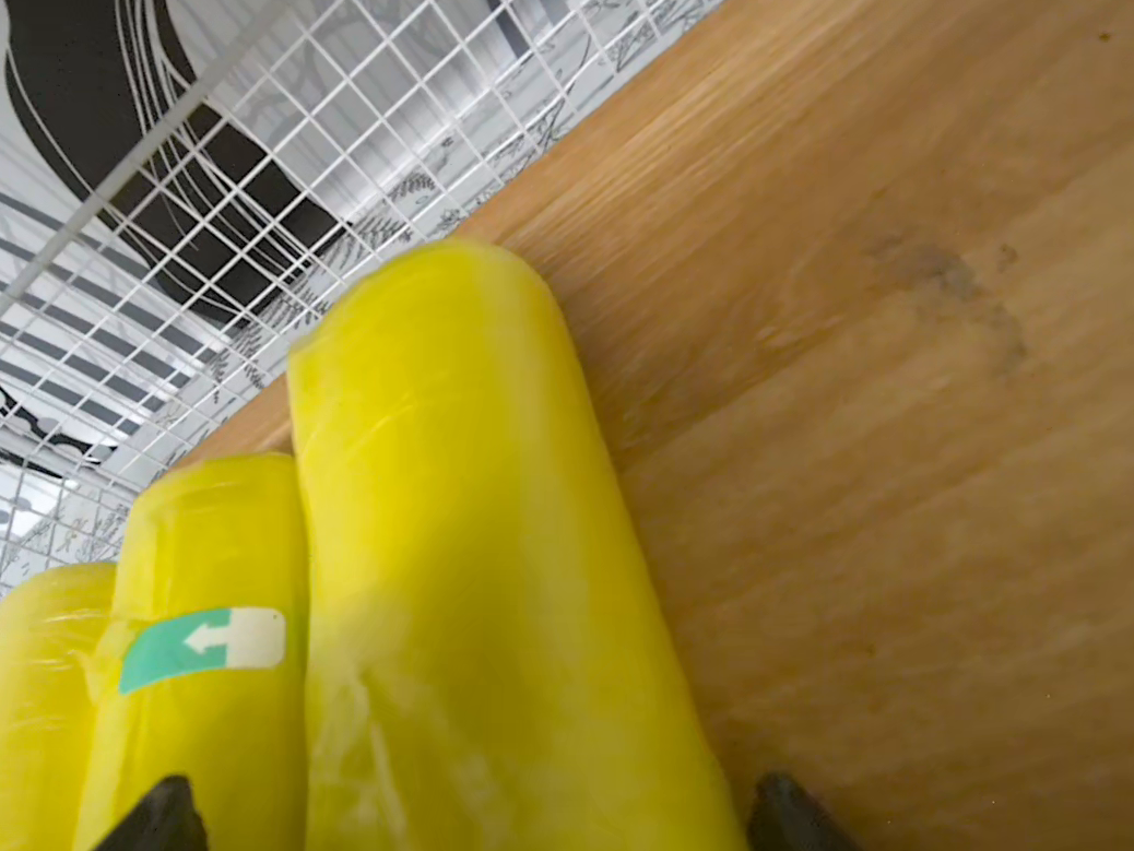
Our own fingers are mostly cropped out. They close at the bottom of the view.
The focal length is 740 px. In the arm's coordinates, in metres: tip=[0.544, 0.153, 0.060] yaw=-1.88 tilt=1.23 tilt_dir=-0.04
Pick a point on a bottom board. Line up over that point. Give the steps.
Bottom board: at (1024, 423)
Going straight down, the gripper lands at: (477, 815)
Offset right in the picture ≈ 0.074 m
Offset up in the picture ≈ 0.040 m
Picture right, in the arm's axes = (cos(yaw), sin(yaw)) = (cos(-1.88), sin(-1.88)) = (-0.304, -0.953)
Picture up, in the arm's axes = (-sin(yaw), cos(yaw)) = (0.953, -0.304)
Move = offset right * picture right + offset up * picture up = 0.074 * (-0.304, -0.953) + 0.040 * (0.953, -0.304) = (0.016, -0.083) m
Goal = tip + move = (0.544, 0.153) + (0.016, -0.083) = (0.560, 0.070) m
Distance to move = sqrt(0.016^2 + (-0.083)^2) = 0.085 m
Already lined up (within 0.02 m)? 0.085 >= 0.02, so no
